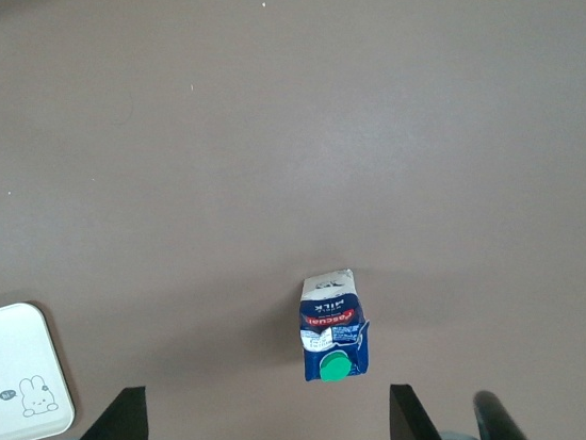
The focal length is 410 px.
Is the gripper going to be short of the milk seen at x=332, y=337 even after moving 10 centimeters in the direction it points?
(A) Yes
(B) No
A
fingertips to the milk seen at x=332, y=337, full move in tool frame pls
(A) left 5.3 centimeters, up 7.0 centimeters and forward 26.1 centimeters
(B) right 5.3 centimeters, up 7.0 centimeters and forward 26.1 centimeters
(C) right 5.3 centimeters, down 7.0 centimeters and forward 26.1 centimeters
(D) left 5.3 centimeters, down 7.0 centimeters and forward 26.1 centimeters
C
